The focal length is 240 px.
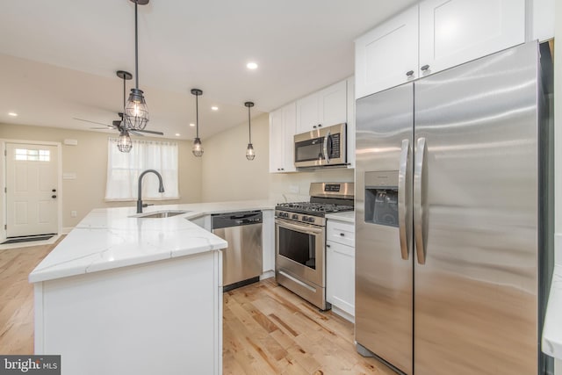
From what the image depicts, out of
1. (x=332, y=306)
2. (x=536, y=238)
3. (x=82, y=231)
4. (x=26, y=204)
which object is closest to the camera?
(x=536, y=238)

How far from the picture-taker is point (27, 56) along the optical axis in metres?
2.09

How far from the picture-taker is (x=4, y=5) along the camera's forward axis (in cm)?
150

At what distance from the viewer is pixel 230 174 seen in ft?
17.8

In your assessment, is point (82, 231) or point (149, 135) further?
point (149, 135)

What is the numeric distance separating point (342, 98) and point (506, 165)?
168 cm

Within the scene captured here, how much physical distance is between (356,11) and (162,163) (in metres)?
5.97

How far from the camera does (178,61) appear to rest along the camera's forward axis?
2180 mm

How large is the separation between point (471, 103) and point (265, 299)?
2.38 metres

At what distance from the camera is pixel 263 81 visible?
2.61 metres

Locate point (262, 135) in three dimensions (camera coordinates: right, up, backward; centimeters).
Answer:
(-34, 93, -434)

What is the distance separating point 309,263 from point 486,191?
165 cm

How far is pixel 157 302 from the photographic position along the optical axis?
1083 mm

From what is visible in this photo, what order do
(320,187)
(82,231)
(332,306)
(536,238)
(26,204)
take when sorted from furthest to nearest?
(26,204) > (320,187) > (332,306) > (82,231) > (536,238)

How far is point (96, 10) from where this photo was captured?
5.10ft

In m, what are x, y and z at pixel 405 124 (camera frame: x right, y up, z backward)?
(0.74, 0.38, -1.43)

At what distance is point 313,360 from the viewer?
5.49 feet

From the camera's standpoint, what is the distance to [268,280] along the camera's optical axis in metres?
3.05

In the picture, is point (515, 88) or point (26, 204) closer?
point (515, 88)

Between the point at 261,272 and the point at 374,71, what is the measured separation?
8.00 feet

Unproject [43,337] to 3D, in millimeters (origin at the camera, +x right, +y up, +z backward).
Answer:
(-843, -533, -857)

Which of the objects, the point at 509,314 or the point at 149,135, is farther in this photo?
the point at 149,135

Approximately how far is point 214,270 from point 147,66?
208 centimetres
